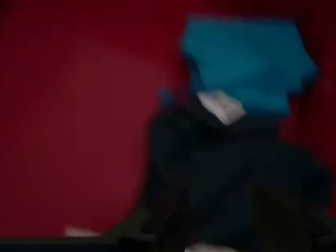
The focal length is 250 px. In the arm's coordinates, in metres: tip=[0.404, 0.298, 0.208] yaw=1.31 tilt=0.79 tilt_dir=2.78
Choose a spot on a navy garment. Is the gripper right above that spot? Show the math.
Navy garment: pixel (225, 166)
Spot straight below the gripper: (200, 225)
Offset right in the picture: about 0.023 m
Offset up in the picture: about 0.054 m
Picture right, in the arm's axes = (cos(yaw), sin(yaw)) = (cos(1.31), sin(1.31)) = (0.258, 0.966)
Picture up, in the arm's axes = (-sin(yaw), cos(yaw)) = (-0.966, 0.258)
Move = offset right * picture right + offset up * picture up = 0.023 * (0.258, 0.966) + 0.054 * (-0.966, 0.258) = (-0.046, 0.036) m
Goal = tip + move = (0.404, 0.298) + (-0.046, 0.036) = (0.358, 0.334) m
Length of the move = sqrt((-0.046)^2 + 0.036^2) = 0.058 m
Lined up (within 0.02 m)? 0.058 >= 0.02, so no
